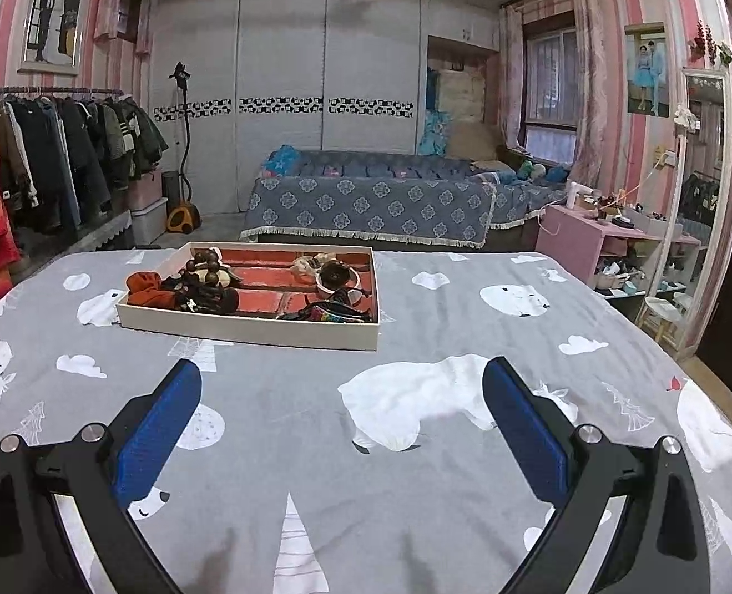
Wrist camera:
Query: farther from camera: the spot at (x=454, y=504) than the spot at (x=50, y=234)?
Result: No.
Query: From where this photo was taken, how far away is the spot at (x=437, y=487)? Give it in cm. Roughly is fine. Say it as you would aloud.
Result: Twenty-two centimetres.
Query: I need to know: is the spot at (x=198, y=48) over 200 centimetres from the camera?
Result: Yes.
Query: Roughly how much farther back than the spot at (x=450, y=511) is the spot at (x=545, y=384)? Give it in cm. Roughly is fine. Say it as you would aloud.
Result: Twelve centimetres.
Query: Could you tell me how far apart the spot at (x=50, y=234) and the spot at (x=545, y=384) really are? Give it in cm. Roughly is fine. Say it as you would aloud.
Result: Two hundred ten centimetres.
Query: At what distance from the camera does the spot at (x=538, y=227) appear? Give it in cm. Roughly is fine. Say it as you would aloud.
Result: One hundred eighty-eight centimetres.
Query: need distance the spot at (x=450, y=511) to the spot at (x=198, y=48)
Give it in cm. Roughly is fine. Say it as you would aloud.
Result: Three hundred ninety-nine centimetres.
